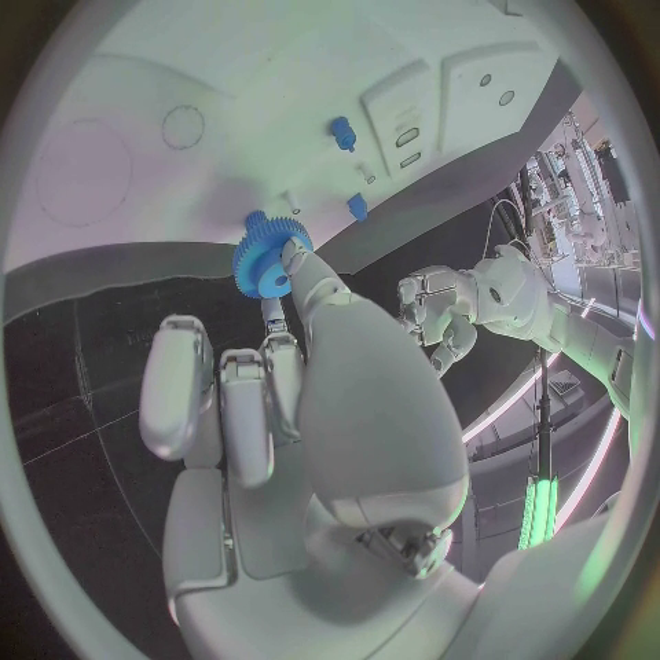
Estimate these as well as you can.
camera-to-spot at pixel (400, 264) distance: 654 mm
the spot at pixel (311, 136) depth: 104 mm
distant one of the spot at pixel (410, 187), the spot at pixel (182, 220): the spot at pixel (410, 187)
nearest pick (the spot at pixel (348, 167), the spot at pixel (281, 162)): the spot at pixel (281, 162)
